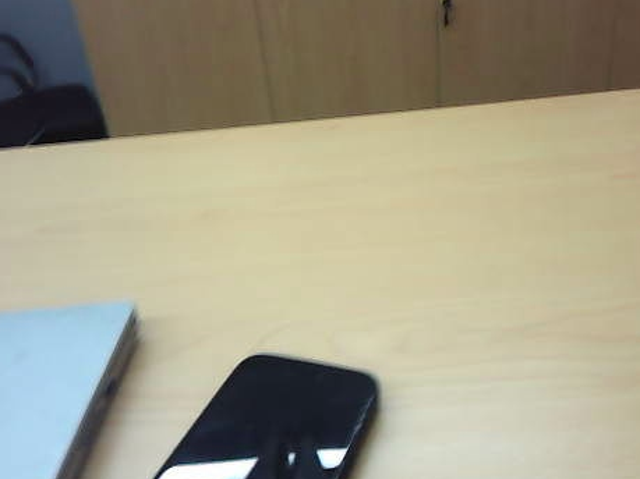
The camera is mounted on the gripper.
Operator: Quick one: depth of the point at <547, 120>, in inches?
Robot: 25.4 in.
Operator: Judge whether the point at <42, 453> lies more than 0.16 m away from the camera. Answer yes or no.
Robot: Yes.
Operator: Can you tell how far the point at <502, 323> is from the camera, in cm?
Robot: 36.8 cm.
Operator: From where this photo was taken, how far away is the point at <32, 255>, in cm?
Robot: 51.2 cm.
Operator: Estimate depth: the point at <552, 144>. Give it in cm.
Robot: 58.9 cm.
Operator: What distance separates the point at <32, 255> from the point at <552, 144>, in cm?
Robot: 46.3 cm.
